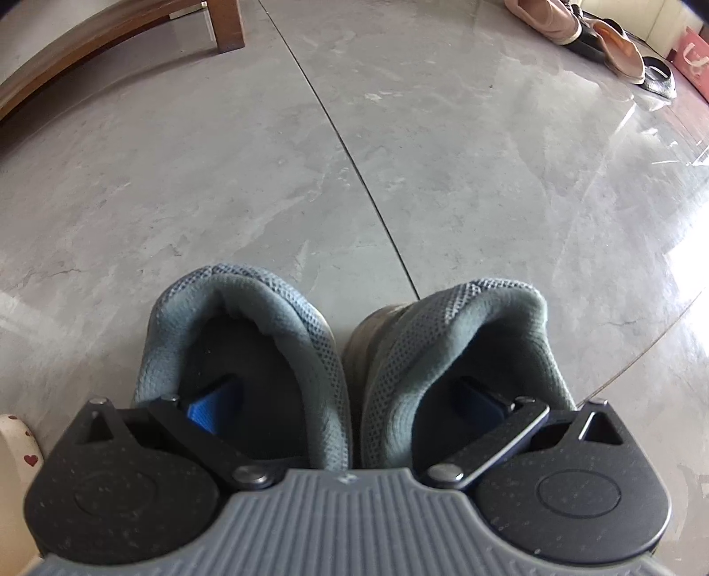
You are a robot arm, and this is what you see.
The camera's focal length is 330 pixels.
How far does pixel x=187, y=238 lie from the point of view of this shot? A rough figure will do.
20 centimeters
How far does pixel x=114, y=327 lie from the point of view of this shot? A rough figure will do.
18 centimeters
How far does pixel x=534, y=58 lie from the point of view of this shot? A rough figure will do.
32 centimeters
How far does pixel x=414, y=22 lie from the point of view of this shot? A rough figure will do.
34 centimeters
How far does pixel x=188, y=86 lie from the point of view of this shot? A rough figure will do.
27 centimeters
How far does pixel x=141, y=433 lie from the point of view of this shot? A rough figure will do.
7 centimeters
